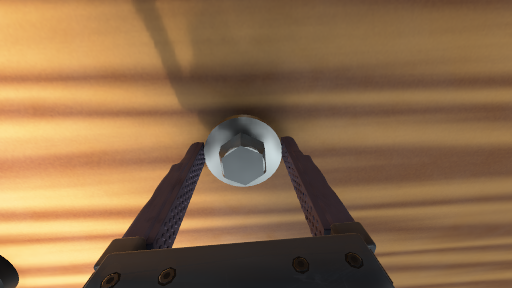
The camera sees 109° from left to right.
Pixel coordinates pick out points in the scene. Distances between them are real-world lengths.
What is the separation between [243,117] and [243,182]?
0.053 meters

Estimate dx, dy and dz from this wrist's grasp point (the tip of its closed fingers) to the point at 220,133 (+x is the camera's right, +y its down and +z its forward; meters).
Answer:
(-0.018, -0.012, -0.015)

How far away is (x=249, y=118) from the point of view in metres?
0.149

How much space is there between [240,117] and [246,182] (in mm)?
53

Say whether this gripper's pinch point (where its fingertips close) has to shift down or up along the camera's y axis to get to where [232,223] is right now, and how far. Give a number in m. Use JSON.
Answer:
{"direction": "down", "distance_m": 0.096}

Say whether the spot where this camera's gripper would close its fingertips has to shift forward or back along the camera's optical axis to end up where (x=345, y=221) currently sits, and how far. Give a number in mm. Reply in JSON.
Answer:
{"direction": "back", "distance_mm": 91}

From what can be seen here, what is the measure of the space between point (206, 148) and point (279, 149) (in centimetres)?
6.3

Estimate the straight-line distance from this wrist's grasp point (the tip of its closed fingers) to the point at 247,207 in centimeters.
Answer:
9.0

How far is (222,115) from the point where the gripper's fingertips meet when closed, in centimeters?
3.7

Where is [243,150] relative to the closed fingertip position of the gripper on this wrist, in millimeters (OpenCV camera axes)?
(2, 2, -30)

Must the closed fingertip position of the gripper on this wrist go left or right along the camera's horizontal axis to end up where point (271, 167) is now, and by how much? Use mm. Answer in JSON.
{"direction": "right", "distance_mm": 26}

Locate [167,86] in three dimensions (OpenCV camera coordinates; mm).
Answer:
(-77, -50, 161)

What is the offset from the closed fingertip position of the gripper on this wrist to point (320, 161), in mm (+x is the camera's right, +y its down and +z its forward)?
(82, 16, 33)

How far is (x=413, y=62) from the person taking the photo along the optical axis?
16.5cm

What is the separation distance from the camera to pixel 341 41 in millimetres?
155

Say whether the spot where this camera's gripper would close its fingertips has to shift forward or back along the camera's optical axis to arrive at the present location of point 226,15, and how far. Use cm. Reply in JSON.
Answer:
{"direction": "back", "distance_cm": 2.5}

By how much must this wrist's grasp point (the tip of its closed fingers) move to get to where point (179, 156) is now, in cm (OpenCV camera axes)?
(-6.7, 0.9, 2.1)

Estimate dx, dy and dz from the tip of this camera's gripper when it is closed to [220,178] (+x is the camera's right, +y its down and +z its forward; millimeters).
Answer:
(-21, 29, 3)

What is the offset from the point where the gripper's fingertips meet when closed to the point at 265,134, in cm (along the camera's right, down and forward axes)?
(2.0, -1.1, -1.2)

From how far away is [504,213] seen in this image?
25.1cm
